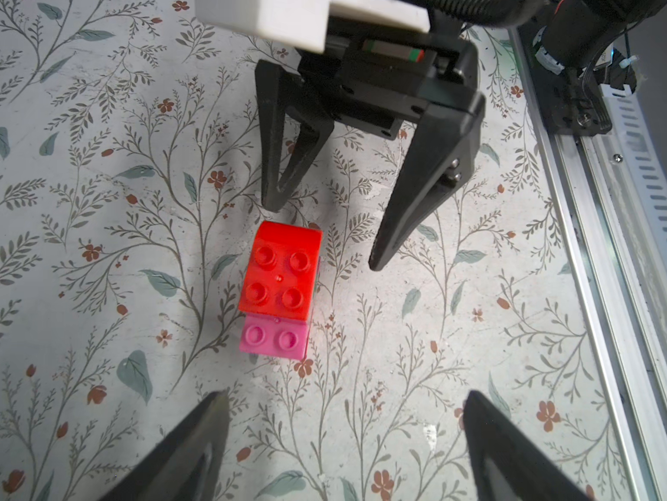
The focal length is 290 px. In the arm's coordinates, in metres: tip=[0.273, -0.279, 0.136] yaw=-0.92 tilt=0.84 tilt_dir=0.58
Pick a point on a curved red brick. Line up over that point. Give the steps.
Curved red brick: at (280, 272)
Going straight down, the gripper lands at: (328, 380)
Offset right in the picture ≈ -0.029 m
Offset up in the picture ≈ 0.053 m
Picture right, in the arm's axes = (cos(yaw), sin(yaw)) = (cos(-0.92), sin(-0.92)) = (0.606, -0.796)
Picture up, in the arm's axes = (-sin(yaw), cos(yaw)) = (0.796, 0.606)
Move = offset right · picture right + offset up · picture up = -0.029 · (0.606, -0.796) + 0.053 · (0.796, 0.606) = (0.025, 0.055) m
Target = tip + move = (0.273, -0.279) + (0.025, 0.055) = (0.298, -0.224) m
Length of the move = √(0.025² + 0.055²) = 0.060 m
Already lined up (within 0.02 m)? 0.060 ≥ 0.02, so no
